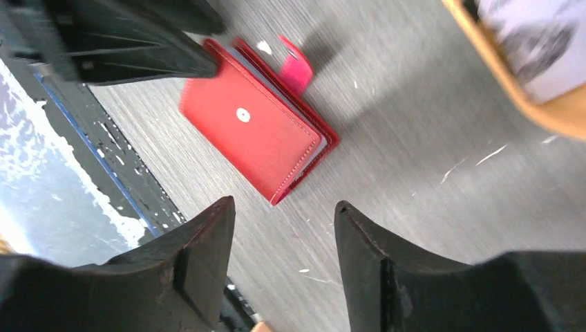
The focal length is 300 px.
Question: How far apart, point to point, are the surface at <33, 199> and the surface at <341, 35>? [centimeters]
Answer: 55.8 cm.

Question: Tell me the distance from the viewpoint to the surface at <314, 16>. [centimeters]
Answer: 18.0 cm.

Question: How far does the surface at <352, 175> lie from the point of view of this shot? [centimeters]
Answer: 20.8 cm.

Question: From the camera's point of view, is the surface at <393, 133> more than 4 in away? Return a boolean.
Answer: True

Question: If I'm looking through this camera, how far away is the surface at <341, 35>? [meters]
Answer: 0.177 m.

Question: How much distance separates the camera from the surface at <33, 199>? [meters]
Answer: 0.482 m.

